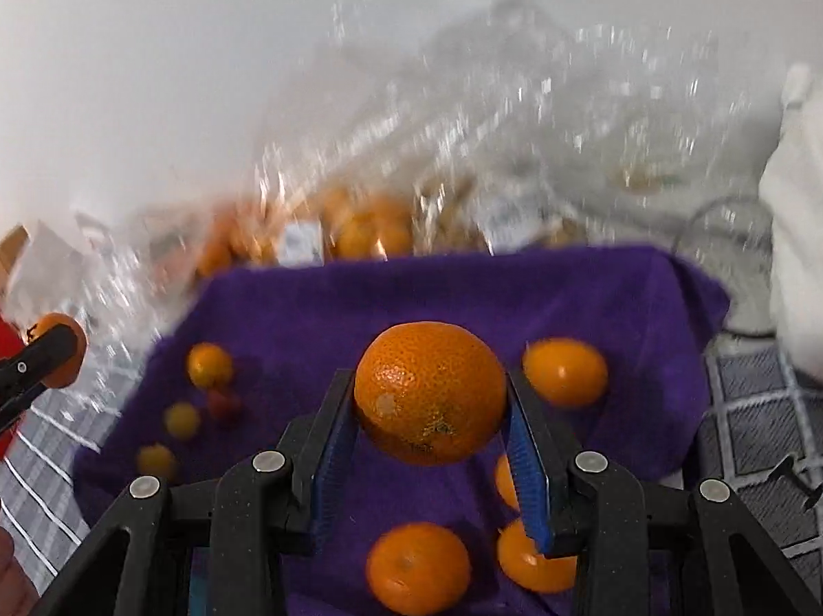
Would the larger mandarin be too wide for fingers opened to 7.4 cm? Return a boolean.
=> False
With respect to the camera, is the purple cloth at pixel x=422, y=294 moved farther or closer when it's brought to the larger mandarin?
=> Closer.
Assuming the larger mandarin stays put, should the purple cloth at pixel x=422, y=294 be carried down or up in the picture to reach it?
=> Down.
